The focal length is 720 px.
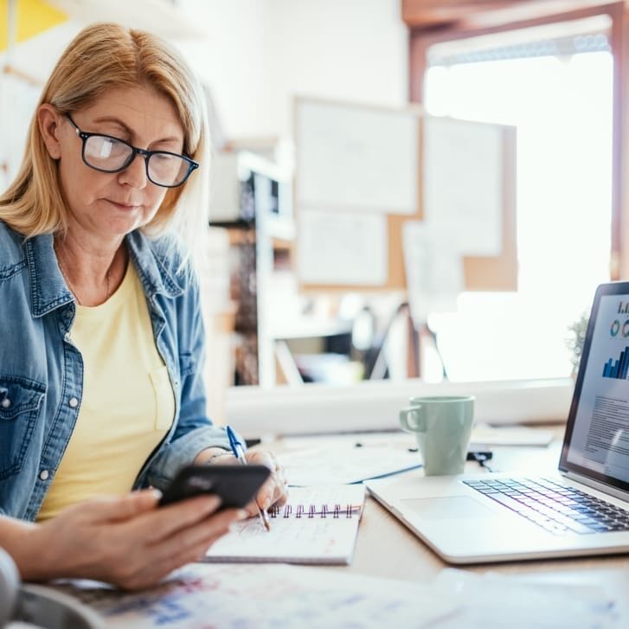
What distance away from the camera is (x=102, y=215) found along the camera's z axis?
96cm

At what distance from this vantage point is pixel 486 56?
3557 mm

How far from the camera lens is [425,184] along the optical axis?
8.57 ft

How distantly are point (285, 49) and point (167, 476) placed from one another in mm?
3160

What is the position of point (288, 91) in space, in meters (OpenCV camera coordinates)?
(-0.14, -1.16, 3.73)

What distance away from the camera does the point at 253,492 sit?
52 cm

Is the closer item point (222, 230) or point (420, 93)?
point (222, 230)

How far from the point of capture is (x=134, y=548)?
0.52 meters

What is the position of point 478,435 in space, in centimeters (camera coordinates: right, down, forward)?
(28, 21, 123)

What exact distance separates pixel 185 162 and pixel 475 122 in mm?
1926

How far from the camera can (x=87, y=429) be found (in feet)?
3.14

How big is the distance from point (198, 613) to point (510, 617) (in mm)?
213

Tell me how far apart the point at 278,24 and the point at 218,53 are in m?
0.65

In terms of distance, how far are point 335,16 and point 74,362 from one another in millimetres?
3139

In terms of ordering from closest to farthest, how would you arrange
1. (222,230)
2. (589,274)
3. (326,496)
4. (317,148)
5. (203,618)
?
(203,618) → (326,496) → (317,148) → (222,230) → (589,274)

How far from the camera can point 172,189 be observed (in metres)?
1.10

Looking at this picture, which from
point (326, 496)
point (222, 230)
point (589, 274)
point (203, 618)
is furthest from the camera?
point (589, 274)

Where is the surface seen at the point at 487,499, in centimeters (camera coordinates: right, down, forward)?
(19, 20, 78)

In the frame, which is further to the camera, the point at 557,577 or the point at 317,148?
the point at 317,148

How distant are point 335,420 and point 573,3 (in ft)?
8.98

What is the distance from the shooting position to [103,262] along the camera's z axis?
1.05m

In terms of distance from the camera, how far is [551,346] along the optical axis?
3.45 m
